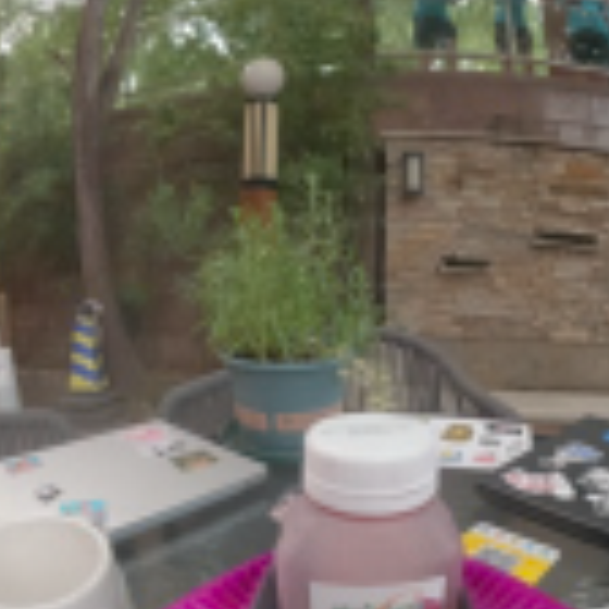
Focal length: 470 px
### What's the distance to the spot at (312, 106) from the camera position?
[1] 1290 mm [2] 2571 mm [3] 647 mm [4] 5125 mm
[2] 2571 mm

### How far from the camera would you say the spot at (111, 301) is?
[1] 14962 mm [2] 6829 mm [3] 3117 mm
[3] 3117 mm

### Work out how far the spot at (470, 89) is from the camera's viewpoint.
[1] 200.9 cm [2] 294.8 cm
[2] 294.8 cm

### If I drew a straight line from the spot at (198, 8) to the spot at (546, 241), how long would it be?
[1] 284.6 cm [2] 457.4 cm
[1] 284.6 cm

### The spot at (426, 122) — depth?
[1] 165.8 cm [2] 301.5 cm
[2] 301.5 cm

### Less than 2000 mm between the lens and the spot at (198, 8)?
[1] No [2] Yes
[1] No

